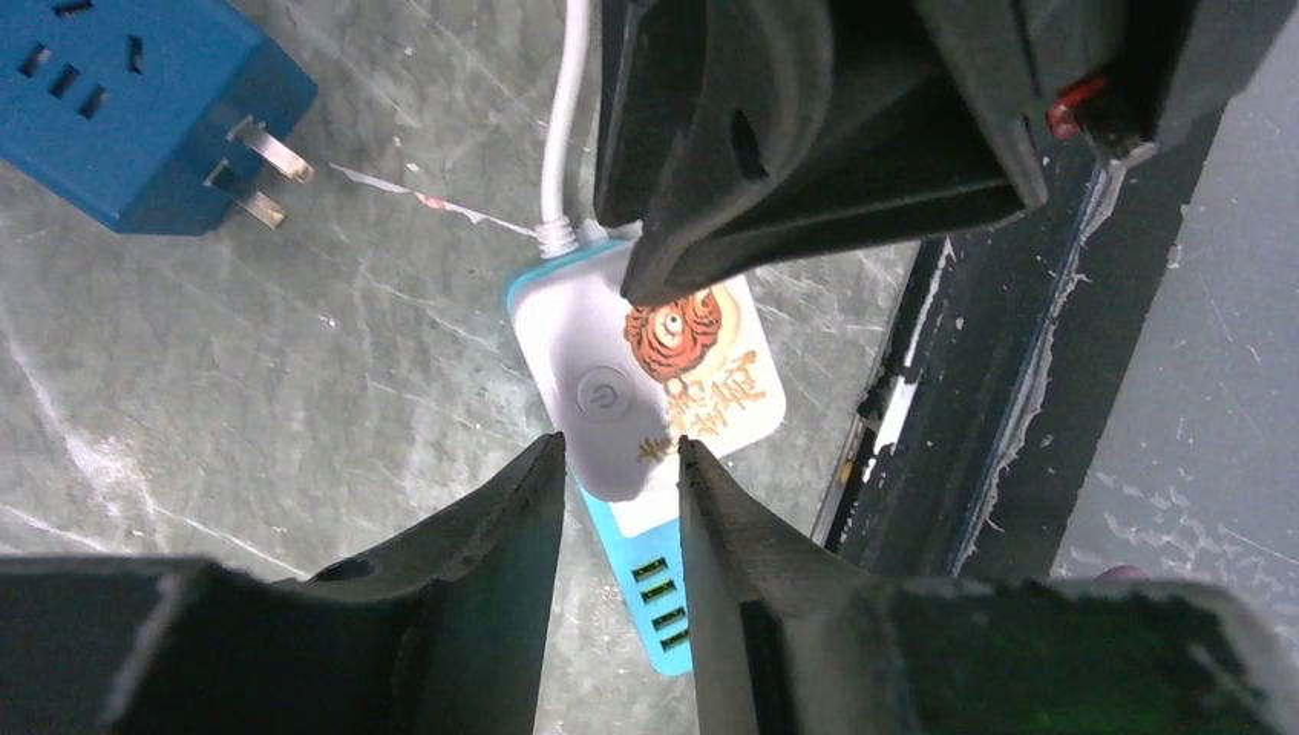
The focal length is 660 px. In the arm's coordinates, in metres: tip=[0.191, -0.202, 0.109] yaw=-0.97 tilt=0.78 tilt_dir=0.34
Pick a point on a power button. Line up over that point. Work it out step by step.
Power button: pixel (607, 389)
Where the gripper would land: (612, 439)
Offset right in the image ≈ -0.002 m
Offset up in the image ≈ 0.012 m
Image right, in the arm's axes = (cos(yaw), sin(yaw)) = (cos(-0.97), sin(-0.97)) = (0.565, -0.825)
Image up, in the arm's axes = (-sin(yaw), cos(yaw)) = (0.825, 0.565)
Move = offset right × image right + offset up × image up = -0.002 × (0.565, -0.825) + 0.012 × (0.825, 0.565) = (0.009, 0.008) m
New position = tip + move = (0.191, -0.202) + (0.009, 0.008) = (0.200, -0.194) m
Distance to move = √(0.009² + 0.008²) = 0.012 m
Lined up to begin with (within 0.02 m)? 0.012 < 0.02, so yes
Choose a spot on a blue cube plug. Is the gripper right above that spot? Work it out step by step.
Blue cube plug: pixel (155, 98)
Where the gripper would land: (612, 439)
Offset right in the image ≈ -0.102 m
Offset up in the image ≈ 0.078 m
Image right, in the arm's axes = (cos(yaw), sin(yaw)) = (cos(-0.97), sin(-0.97)) = (0.565, -0.825)
Image up, in the arm's axes = (-sin(yaw), cos(yaw)) = (0.825, 0.565)
Move = offset right × image right + offset up × image up = -0.102 × (0.565, -0.825) + 0.078 × (0.825, 0.565) = (0.007, 0.128) m
New position = tip + move = (0.191, -0.202) + (0.007, 0.128) = (0.198, -0.074) m
Distance to move = √(0.007² + 0.128²) = 0.128 m
Lined up (within 0.02 m)? 0.128 ≥ 0.02, so no
